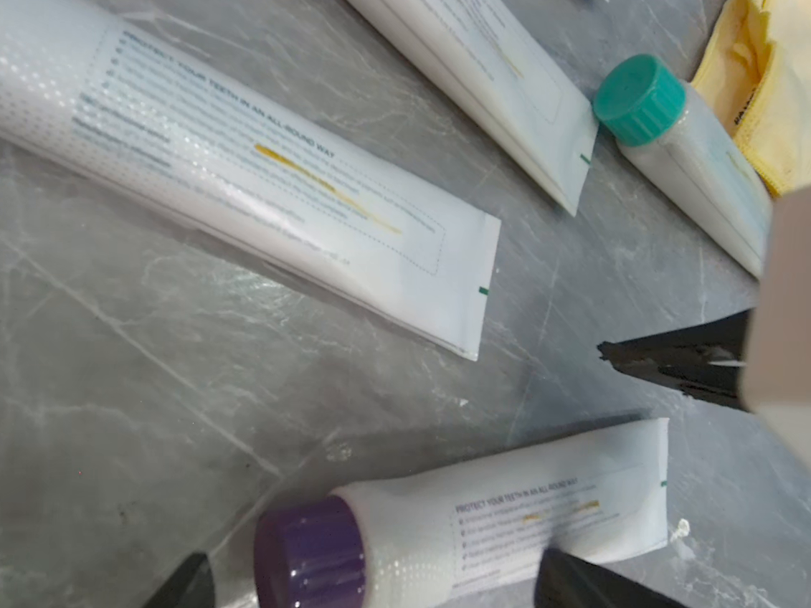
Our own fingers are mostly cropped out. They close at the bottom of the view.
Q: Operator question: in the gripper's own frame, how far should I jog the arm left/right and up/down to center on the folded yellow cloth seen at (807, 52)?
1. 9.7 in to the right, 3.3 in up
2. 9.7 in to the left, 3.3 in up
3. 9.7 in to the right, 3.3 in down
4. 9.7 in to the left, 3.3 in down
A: 1
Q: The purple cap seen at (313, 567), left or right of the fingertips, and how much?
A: 0.6 in to the left
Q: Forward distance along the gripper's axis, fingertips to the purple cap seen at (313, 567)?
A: 0.5 in
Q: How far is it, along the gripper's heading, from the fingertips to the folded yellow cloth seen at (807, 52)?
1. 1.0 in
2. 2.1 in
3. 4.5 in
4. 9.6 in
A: 4
